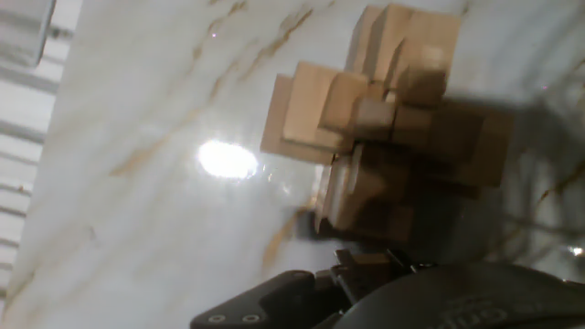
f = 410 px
Which is nearer in depth, the point at x=348, y=208 or the point at x=121, y=103? the point at x=348, y=208
Which is nearer in depth, the point at x=68, y=106 or the point at x=501, y=167? the point at x=501, y=167
what depth is the point at x=544, y=50 at
Measure in inches. 15.3 inches
Give me the range from the camera to the point at x=274, y=251. Measure in inches. 15.0 inches
